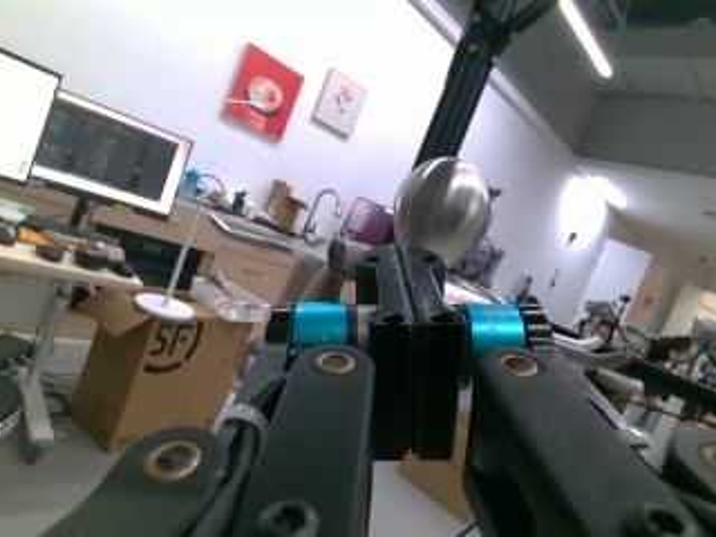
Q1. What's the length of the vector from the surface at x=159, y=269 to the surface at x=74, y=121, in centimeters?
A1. Roughly 100.2 cm.

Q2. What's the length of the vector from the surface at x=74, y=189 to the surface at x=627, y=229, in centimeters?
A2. Roughly 589.3 cm.

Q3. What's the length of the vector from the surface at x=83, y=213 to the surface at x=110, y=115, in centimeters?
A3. Roughly 38.2 cm.

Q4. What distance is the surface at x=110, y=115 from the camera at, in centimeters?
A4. Roughly 160.5 cm.

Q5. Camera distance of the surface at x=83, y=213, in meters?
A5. Roughly 1.738 m.

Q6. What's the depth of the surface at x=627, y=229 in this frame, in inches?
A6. Roughly 227.6 in.

